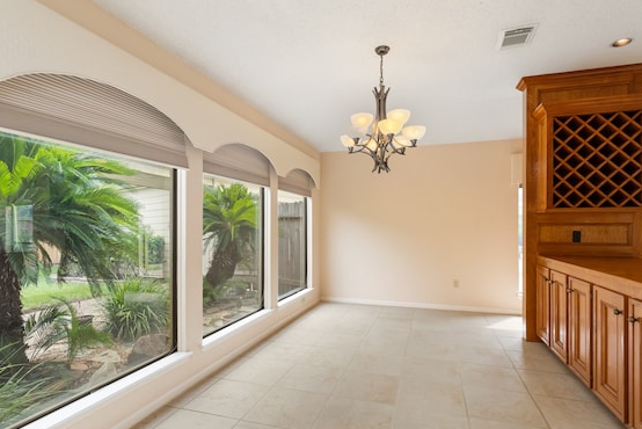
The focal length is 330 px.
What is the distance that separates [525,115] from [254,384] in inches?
142

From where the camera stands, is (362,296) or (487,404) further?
(362,296)

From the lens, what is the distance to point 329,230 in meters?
5.53

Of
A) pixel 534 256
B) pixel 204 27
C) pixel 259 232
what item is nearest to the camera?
pixel 204 27

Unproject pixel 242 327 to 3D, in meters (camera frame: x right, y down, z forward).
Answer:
(-0.79, 1.14, 3.25)

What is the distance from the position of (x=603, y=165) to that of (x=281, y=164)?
321 cm

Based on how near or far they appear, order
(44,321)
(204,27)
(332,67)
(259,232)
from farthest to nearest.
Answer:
(259,232) > (332,67) > (204,27) > (44,321)

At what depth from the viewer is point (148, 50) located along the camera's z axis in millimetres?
2265

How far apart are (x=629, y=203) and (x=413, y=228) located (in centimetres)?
262

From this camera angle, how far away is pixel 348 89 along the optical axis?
3.17 m

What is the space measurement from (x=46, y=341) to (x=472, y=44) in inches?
131

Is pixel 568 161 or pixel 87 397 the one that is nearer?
pixel 87 397

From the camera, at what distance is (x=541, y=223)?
10.9 ft

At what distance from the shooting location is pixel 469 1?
1.94 m

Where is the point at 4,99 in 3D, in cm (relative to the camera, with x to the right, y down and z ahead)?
(-145, -53, 152)

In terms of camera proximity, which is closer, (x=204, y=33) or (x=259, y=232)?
(x=204, y=33)

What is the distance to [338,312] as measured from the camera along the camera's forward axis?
478 cm

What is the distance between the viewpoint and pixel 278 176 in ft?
13.6

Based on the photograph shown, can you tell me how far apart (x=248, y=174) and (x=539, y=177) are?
9.65 feet

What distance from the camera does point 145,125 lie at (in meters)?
2.23

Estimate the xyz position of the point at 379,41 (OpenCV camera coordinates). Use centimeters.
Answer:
(42, -122, 233)

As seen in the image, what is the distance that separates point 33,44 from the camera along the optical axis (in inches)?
61.6

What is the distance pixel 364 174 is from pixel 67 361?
4.36 m
